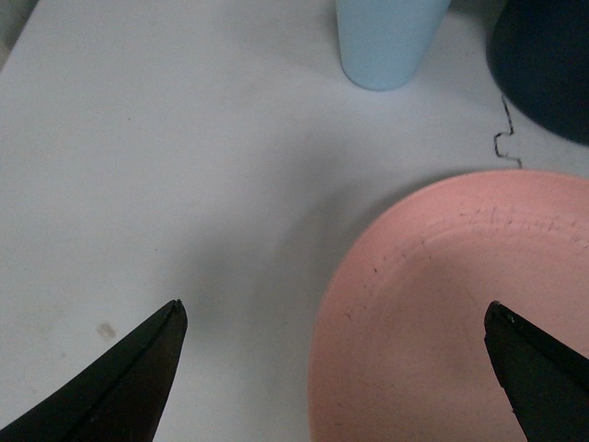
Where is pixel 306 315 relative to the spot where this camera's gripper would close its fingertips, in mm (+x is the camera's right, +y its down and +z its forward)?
(-2, 31, 116)

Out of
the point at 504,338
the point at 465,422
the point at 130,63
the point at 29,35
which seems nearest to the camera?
the point at 504,338

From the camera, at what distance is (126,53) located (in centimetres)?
32.1

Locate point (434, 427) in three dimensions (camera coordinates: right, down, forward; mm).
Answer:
(71, 102, 184)

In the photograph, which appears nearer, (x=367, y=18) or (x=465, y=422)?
(x=465, y=422)

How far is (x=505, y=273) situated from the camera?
8.47 inches

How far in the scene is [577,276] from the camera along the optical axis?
209 millimetres

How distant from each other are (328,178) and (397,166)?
49 millimetres

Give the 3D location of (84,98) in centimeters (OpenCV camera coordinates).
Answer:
(-17.4, -10.6, 30.1)

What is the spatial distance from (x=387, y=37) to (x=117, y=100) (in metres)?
0.216

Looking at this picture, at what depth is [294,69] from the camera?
0.979 ft

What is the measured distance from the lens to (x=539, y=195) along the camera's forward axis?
8.32 inches

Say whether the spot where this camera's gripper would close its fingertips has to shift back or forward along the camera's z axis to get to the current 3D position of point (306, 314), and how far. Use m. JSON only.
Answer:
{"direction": "forward", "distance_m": 0.116}

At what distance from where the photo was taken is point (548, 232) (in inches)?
8.47

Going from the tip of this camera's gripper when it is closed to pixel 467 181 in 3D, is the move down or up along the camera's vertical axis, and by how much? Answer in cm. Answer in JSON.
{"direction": "up", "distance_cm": 4.7}

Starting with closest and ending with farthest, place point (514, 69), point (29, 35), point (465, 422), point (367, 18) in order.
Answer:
point (465, 422)
point (367, 18)
point (514, 69)
point (29, 35)

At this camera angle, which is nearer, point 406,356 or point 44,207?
point 406,356

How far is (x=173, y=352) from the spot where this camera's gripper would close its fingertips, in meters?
0.042

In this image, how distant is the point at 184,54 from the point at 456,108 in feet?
0.747

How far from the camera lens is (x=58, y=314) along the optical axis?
22.5 cm

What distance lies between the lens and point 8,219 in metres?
0.256

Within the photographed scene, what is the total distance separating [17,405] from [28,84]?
258mm

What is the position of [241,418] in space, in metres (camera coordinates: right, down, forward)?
(-0.028, 0.103, 0.196)

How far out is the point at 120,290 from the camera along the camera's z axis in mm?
230

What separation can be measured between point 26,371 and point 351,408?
0.614ft

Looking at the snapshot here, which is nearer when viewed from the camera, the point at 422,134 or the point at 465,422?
the point at 465,422

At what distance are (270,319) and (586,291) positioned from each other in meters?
0.181
